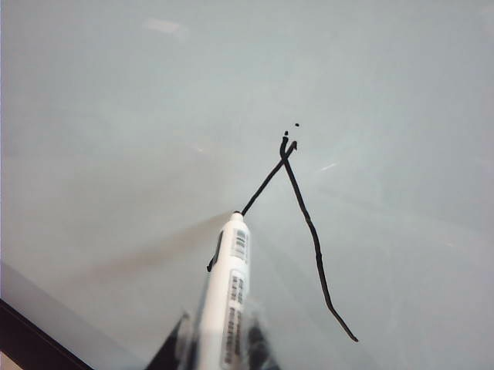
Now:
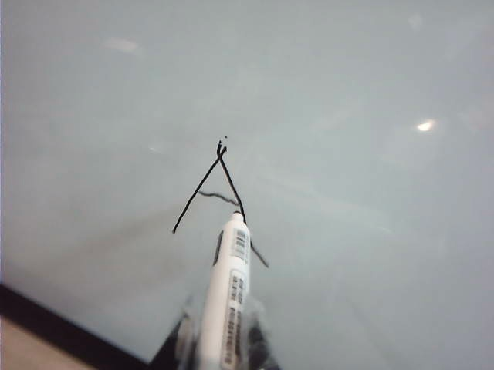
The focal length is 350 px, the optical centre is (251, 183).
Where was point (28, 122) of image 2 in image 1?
[24, 113]
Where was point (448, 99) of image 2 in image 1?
out of view
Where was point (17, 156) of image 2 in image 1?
[15, 157]
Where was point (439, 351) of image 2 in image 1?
out of view
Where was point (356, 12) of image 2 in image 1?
out of view
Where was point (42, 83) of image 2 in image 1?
[37, 58]
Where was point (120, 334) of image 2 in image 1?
out of view
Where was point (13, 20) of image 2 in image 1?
out of view
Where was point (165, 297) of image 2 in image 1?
hidden
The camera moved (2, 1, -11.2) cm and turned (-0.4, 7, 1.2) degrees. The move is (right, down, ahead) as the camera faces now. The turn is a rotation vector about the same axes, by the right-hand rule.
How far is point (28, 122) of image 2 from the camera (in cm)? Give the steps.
Same point in image 1: (24, 113)
Lens distortion: small
Without the rotation = (24, 113) rotated by (0.4, -7, -1.2) degrees = (-44, 109)
Shift in x = -44 - 28 = -72 px
Pixels from centre = -44 - 251 = -295 px
Depth = (focal length · move right - pixels from centre · move ahead) / shift = (350 · 2 - (-295) · (-11.2)) / (-72) = (700 - 3304) / (-72) = -2604 / (-72) = 36.2 cm
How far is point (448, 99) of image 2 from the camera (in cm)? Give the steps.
Same point in image 1: out of view, so can't triangulate
Estimated depth ≈ 24.5 cm
